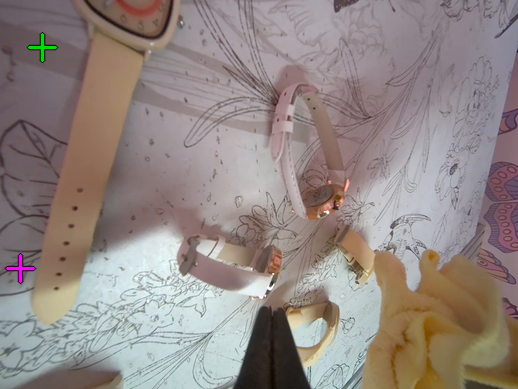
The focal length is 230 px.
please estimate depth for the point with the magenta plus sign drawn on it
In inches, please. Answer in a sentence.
Measured from the camera, the point with the magenta plus sign drawn on it is 3.8 inches away.

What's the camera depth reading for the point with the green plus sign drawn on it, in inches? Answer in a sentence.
The distance from the camera to the point with the green plus sign drawn on it is 3.2 inches.

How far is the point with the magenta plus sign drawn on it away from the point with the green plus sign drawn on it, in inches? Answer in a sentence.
A straight line from the point with the magenta plus sign drawn on it to the point with the green plus sign drawn on it would be 3.1 inches long.

